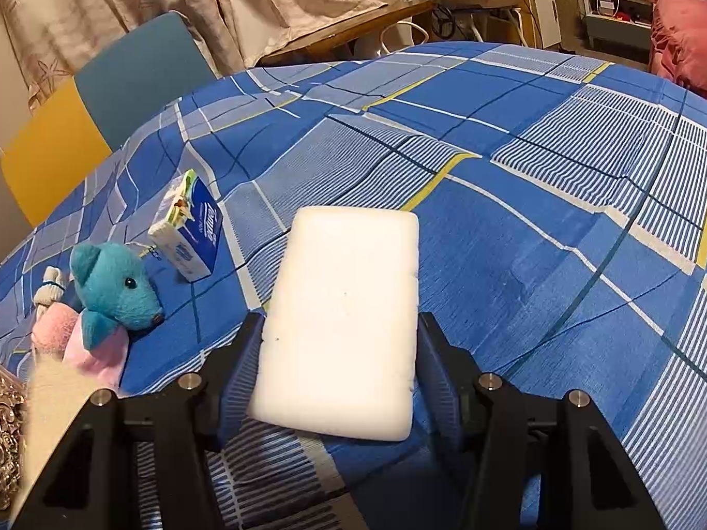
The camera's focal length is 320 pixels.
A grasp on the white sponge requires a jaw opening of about six centimetres.
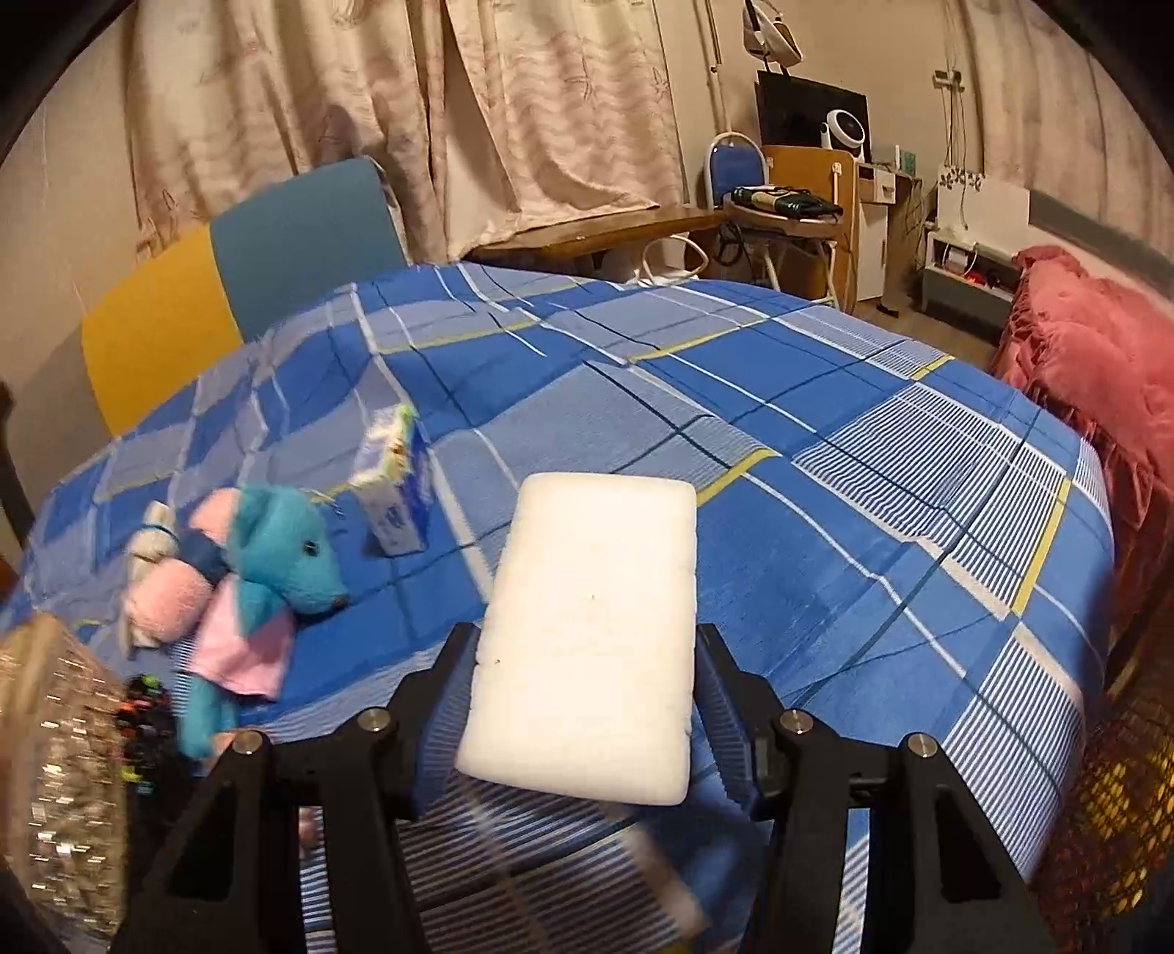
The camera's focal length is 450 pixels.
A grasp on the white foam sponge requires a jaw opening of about six centimetres.
